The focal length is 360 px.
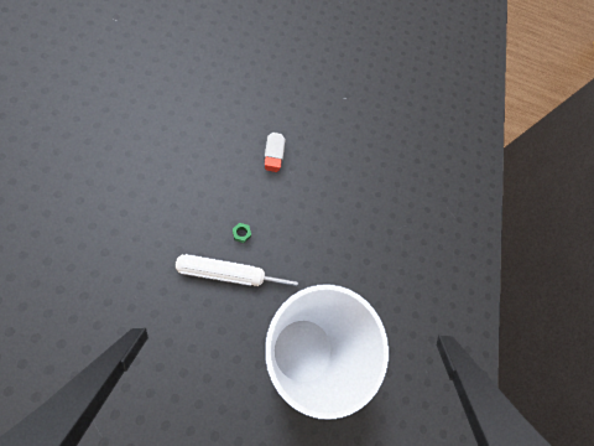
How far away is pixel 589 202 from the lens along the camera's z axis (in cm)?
57.9

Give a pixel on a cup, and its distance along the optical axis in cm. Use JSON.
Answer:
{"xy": [327, 351], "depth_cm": 32.7}

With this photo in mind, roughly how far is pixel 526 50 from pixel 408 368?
1.983 m

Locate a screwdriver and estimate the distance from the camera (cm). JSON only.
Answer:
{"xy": [224, 271], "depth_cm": 32.4}

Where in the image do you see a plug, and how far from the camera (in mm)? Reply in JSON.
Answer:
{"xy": [274, 151], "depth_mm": 376}

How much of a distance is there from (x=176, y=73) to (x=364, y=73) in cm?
22.4

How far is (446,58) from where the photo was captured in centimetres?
48.7

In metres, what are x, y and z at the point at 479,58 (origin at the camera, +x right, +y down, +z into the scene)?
(0.258, -0.231, 0.498)

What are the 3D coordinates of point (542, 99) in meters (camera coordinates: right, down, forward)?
(1.140, -0.571, 1.623)

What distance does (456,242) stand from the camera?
0.392 m

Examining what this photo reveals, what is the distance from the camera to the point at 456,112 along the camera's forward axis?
0.457 metres

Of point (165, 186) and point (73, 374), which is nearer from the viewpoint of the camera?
point (73, 374)

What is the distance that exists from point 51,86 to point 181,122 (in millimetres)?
129

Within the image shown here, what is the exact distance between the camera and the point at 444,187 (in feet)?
1.358

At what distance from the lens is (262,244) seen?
35.5cm

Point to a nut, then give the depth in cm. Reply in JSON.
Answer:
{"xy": [241, 238], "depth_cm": 34.5}

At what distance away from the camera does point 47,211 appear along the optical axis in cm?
33.4

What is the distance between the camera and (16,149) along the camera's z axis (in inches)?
13.74

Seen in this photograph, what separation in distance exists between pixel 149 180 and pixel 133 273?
0.091 m
